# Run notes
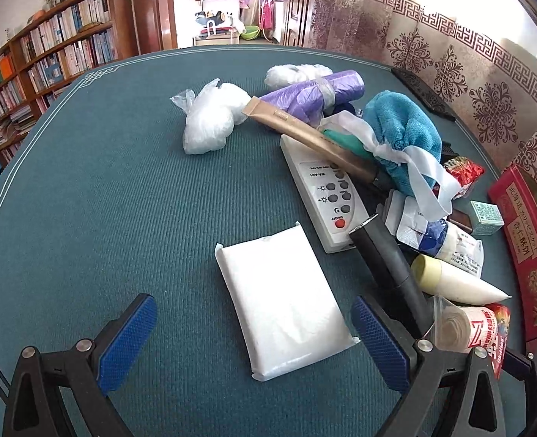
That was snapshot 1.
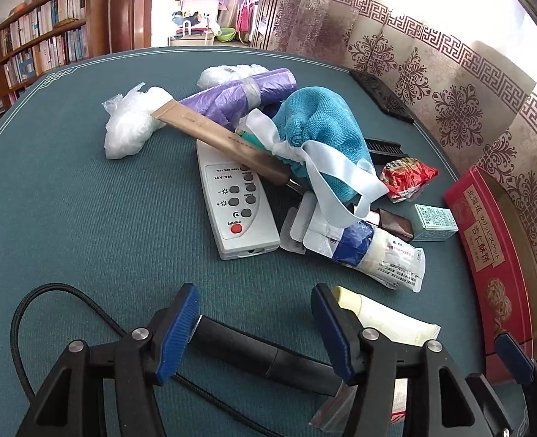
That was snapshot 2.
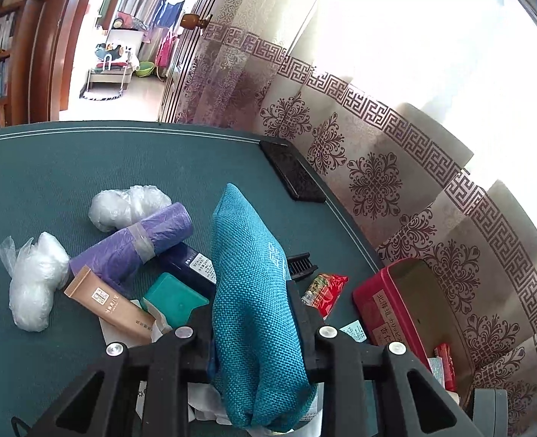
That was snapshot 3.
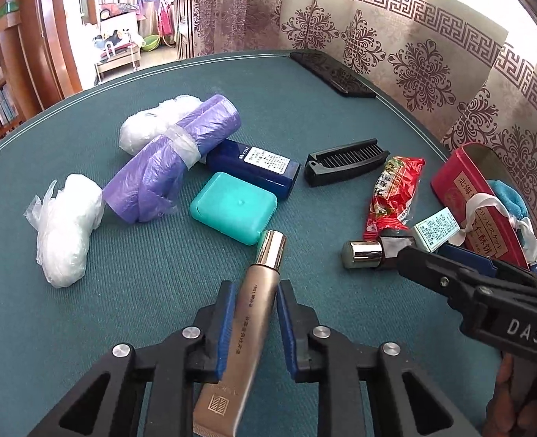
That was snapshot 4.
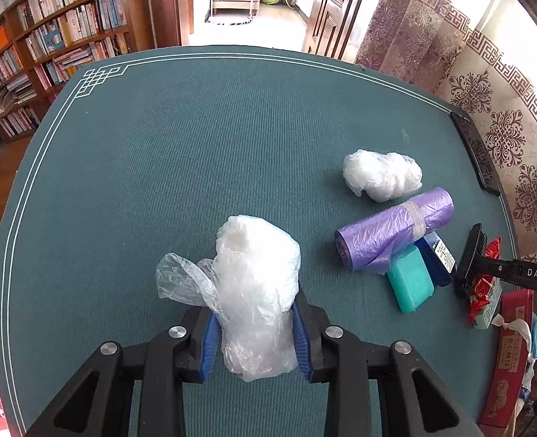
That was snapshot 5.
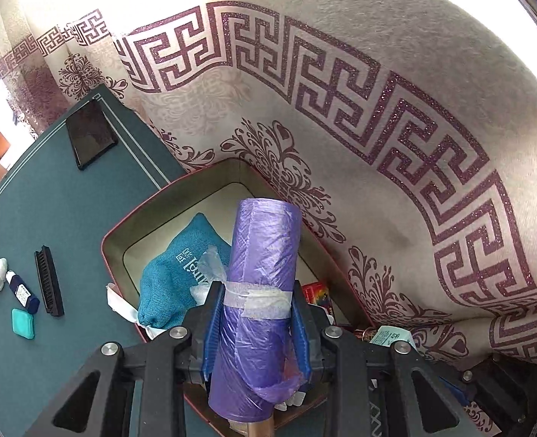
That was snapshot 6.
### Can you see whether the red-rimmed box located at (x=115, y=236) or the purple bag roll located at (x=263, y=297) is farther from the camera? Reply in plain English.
That would be the red-rimmed box.

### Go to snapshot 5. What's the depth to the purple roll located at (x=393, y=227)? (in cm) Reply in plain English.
Its depth is about 15.0 cm.

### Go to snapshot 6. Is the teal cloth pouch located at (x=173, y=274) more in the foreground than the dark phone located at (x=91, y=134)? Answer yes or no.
Yes

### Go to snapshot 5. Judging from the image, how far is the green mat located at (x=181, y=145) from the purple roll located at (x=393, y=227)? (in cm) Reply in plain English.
Around 18.9 cm.

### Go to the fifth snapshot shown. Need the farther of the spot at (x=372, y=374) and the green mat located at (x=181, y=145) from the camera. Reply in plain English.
It would be the green mat located at (x=181, y=145).

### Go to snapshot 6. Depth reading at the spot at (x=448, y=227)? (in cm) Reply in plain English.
Somewhere near 8.4 cm.

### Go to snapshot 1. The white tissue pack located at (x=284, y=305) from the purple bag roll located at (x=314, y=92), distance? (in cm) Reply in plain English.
About 17.4 cm.

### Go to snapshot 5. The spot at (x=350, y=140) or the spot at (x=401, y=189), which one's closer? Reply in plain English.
That's the spot at (x=401, y=189).

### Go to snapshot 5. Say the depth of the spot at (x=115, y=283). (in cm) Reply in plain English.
The spot at (x=115, y=283) sits about 14.4 cm away.

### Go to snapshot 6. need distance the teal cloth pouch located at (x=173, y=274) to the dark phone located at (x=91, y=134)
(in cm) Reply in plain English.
Somewhere around 30.7 cm.

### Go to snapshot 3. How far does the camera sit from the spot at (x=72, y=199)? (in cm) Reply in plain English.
Around 18.7 cm.

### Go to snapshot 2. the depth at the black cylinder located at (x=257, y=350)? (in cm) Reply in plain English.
Looks like 10.0 cm.

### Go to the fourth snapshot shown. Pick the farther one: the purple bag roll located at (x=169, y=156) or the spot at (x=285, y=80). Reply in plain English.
I think the spot at (x=285, y=80).

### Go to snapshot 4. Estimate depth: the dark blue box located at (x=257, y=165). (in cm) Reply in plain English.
Around 16.2 cm.

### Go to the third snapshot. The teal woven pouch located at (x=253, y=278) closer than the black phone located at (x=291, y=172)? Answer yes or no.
Yes

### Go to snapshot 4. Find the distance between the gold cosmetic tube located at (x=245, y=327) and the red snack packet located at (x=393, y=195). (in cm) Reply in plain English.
Straight line: 14.4 cm.

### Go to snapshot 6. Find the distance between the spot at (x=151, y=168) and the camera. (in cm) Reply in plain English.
The spot at (x=151, y=168) sits about 28.4 cm away.

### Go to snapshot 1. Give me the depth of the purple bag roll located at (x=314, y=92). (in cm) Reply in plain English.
18.2 cm, roughly.

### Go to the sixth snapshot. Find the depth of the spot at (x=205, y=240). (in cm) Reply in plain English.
It's roughly 21.7 cm from the lens.

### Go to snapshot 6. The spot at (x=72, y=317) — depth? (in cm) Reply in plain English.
Looks like 19.7 cm.

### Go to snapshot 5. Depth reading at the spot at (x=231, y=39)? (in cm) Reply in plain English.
It's 141.7 cm away.

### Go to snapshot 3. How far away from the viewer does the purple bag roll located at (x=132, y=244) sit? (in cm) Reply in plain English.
Estimated at 15.2 cm.

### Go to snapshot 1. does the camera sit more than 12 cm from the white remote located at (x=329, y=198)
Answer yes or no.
Yes

